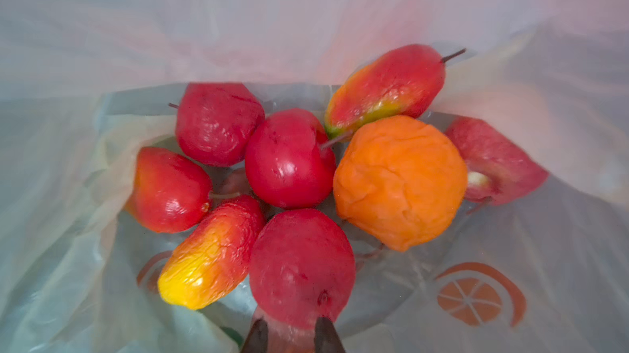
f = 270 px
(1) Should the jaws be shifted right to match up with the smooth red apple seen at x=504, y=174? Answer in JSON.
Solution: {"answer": true}
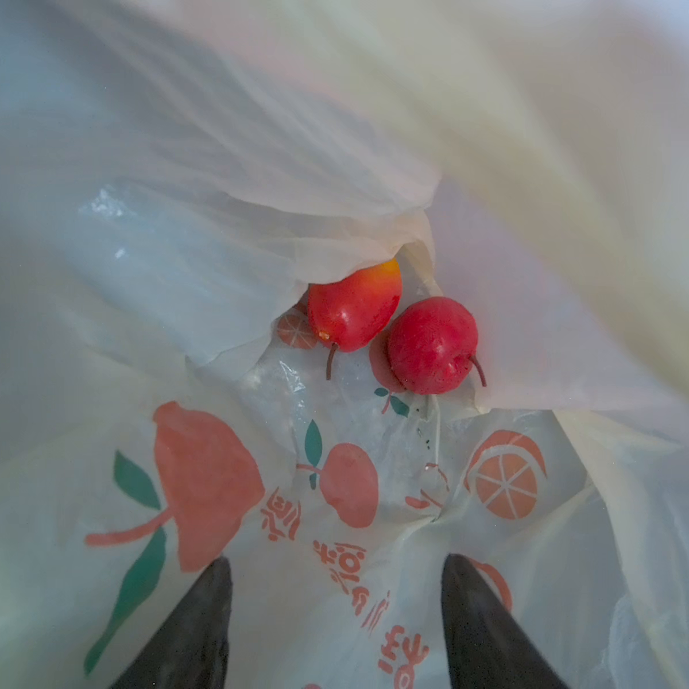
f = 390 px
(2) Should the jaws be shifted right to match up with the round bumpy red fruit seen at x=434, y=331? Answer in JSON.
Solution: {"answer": true}
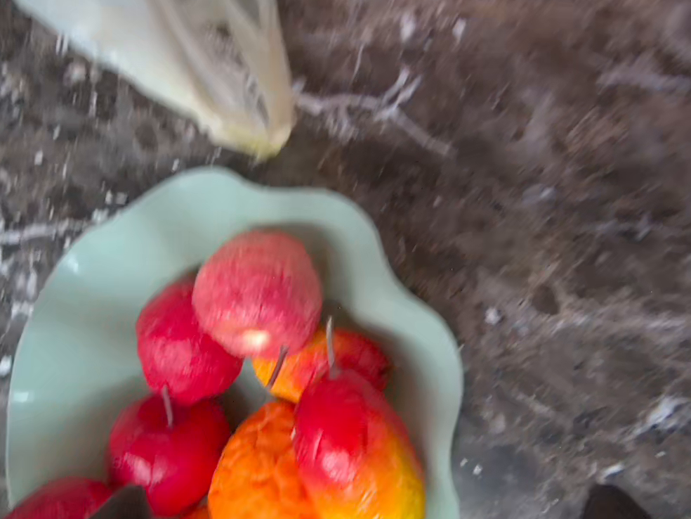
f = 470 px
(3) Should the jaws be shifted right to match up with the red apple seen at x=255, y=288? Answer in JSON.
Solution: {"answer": false}
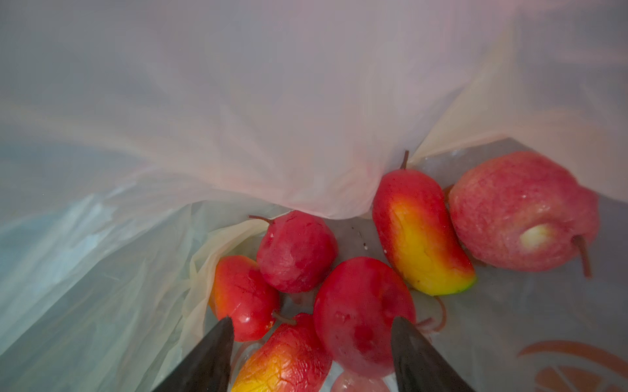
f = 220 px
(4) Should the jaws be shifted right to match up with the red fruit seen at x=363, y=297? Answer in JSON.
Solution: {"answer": true}
